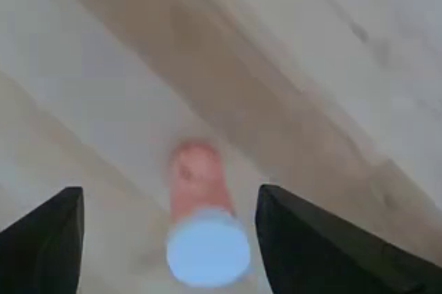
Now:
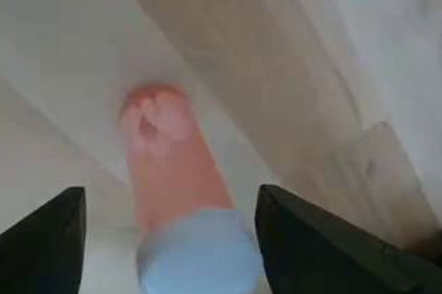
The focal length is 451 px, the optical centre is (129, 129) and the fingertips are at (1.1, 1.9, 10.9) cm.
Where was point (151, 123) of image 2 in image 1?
[187, 169]
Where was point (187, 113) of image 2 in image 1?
[215, 161]
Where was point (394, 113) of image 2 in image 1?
[394, 153]
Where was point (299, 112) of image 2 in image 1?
[308, 156]
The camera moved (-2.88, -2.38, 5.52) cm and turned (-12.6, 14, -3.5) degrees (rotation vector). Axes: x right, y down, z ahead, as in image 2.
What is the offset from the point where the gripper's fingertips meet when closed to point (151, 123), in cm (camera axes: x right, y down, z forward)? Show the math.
Match in image 1: (187, 169)
Lens distortion: small
With the camera's turn undone = (187, 169) rotated by (12.6, -14, 3.5) degrees = (76, 69)
Parallax in x = 76 - 151 = -75 px
Pixels from centre = 76 - 129 = -53 px
Depth = (focal length × move right - pixels from centre × move ahead) / parallax = (451 × (-2.88) - (-53) × 5.52) / (-75) = (-1298.88 - (-292.56)) / (-75) = -1006.32 / (-75) = 13.4 cm
Right of the camera = (x - centre x) × depth / focal length = (151 - 129) × 13.4 / 451 = 0.7 cm
Down from the camera = (y - centre y) × depth / focal length = (123 - 129) × 13.4 / 451 = -0.2 cm
Offset = (right, down, depth) - fingertips = (0.7, -0.2, 13.4) - (1.1, 1.9, 10.9) = (-0.4, -2.1, 2.5) cm
If I closed now, would that point be between the fingertips? no
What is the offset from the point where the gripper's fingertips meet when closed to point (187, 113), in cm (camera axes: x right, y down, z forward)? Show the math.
Match in image 1: (215, 161)
Lens distortion: small
With the camera's turn undone = (215, 161) rotated by (12.6, -14, 3.5) degrees = (105, 63)
Parallax in x = 105 - 187 = -82 px
Pixels from centre = 105 - 129 = -24 px
Depth = (focal length × move right - pixels from centre × move ahead) / parallax = (451 × (-2.88) - (-24) × 5.52) / (-82) = (-1298.88 - (-132.48)) / (-82) = -1166.4 / (-82) = 14.2 cm
Right of the camera = (x - centre x) × depth / focal length = (187 - 129) × 14.2 / 451 = 1.8 cm
Down from the camera = (y - centre y) × depth / focal length = (113 - 129) × 14.2 / 451 = -0.5 cm
Offset = (right, down, depth) - fingertips = (1.8, -0.5, 14.2) - (1.1, 1.9, 10.9) = (0.7, -2.4, 3.3) cm
If I closed now, would that point be between the fingertips? no
